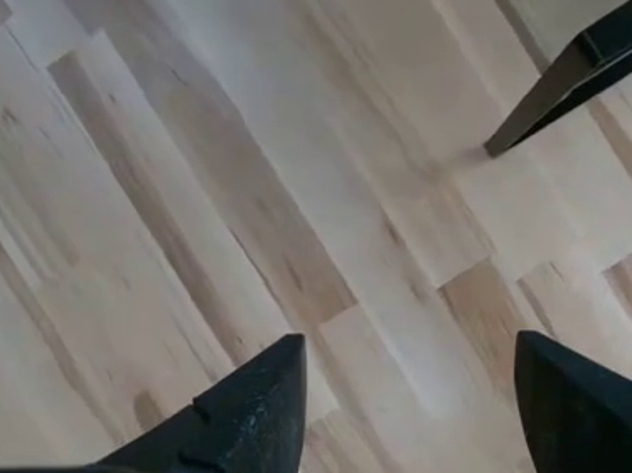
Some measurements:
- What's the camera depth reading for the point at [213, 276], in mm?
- around 349 mm
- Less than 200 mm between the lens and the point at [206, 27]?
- no
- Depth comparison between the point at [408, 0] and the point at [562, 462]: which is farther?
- the point at [408, 0]
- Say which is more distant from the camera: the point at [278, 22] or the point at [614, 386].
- the point at [278, 22]
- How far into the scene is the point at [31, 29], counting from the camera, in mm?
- around 368 mm
